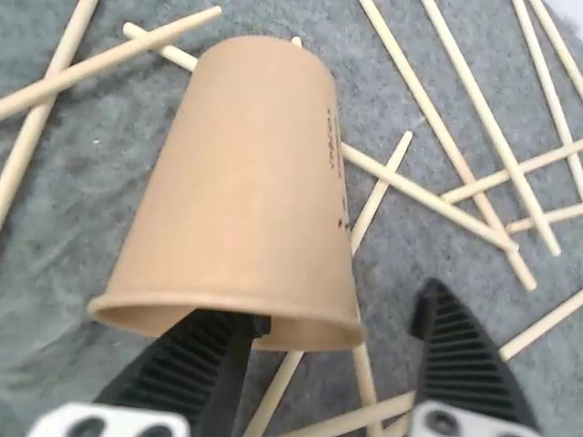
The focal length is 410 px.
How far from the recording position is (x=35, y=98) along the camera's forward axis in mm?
156

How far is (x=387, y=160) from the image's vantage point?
21.1 cm

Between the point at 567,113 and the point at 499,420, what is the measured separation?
0.264 meters

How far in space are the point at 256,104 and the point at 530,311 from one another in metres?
0.182

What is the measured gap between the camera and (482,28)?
0.885 ft

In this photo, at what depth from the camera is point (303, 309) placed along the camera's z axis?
9.9 cm

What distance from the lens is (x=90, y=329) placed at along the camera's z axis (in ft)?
0.469

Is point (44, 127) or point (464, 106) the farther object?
point (464, 106)

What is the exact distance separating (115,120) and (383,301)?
0.454 ft

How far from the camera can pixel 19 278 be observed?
0.140m

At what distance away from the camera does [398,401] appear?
0.175m

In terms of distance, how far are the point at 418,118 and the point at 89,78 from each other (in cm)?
16.2

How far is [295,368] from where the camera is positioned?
16.3cm

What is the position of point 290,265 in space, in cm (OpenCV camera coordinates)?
(-0.3, 1.2, 10.2)

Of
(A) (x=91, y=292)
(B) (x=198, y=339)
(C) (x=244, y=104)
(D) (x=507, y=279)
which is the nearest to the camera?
(B) (x=198, y=339)

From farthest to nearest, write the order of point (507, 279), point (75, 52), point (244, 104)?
point (507, 279) > point (75, 52) > point (244, 104)

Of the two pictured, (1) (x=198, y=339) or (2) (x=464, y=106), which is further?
(2) (x=464, y=106)

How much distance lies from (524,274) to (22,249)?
8.98 inches

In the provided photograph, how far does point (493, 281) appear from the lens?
0.696 feet

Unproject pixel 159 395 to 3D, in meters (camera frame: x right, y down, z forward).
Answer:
(-0.028, 0.035, 0.081)

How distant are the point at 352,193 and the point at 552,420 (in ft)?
0.490

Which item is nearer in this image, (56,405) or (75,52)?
(56,405)

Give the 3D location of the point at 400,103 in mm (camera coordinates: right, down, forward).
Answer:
(54, -63, 225)
